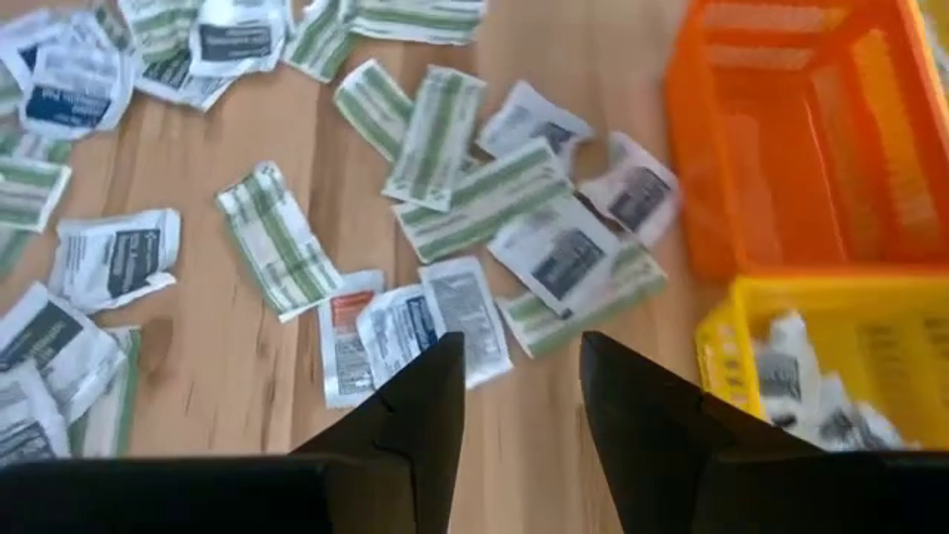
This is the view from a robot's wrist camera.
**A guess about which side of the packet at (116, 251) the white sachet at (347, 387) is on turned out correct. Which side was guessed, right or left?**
right

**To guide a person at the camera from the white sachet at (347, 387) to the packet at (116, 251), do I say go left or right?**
left

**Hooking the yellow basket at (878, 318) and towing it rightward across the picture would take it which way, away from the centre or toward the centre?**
away from the centre

